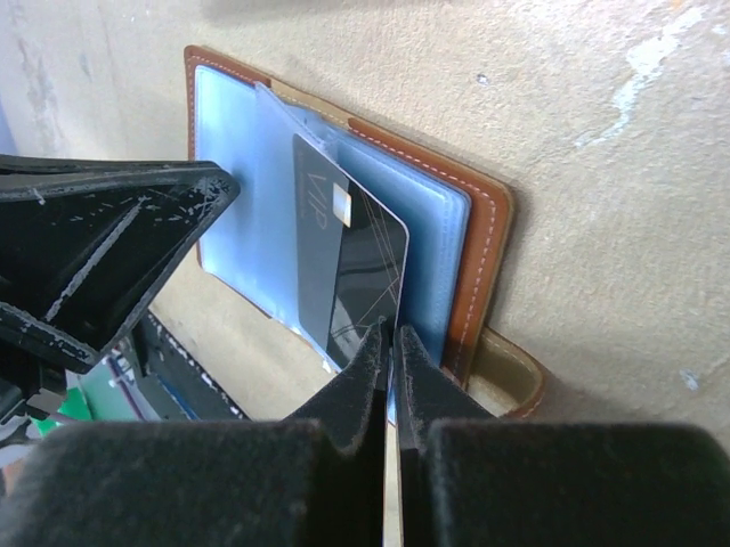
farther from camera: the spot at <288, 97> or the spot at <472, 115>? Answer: the spot at <288, 97>
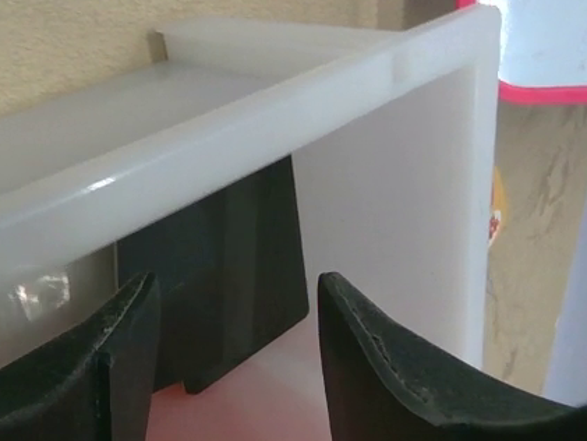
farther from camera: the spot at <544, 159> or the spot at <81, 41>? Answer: the spot at <544, 159>
